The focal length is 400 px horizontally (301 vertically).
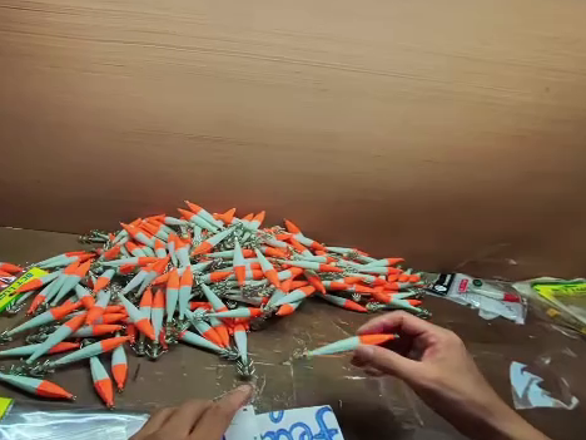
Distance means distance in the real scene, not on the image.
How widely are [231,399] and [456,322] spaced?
1.373 feet

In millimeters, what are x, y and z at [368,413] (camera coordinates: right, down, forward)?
(74, 265, 456)

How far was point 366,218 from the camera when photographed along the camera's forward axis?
2.225 ft

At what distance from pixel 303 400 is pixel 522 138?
52.9 centimetres

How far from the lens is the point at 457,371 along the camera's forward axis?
14.30 inches

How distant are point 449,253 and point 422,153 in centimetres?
25.0

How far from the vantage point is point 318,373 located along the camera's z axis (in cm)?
49.0

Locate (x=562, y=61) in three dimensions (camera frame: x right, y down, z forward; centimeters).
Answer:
(33.0, -26.5, 51.6)

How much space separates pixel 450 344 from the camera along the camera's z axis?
1.259 ft

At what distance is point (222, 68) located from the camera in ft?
1.631

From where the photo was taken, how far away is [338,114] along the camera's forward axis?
0.550 m

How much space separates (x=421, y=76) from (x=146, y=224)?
477 mm

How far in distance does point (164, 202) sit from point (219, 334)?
11.90 inches

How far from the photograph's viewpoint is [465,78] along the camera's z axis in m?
0.525

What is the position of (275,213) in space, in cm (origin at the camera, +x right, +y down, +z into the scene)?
(-3.2, -1.7, 66.6)

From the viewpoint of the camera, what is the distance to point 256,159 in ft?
1.960

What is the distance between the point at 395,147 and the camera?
23.30 inches
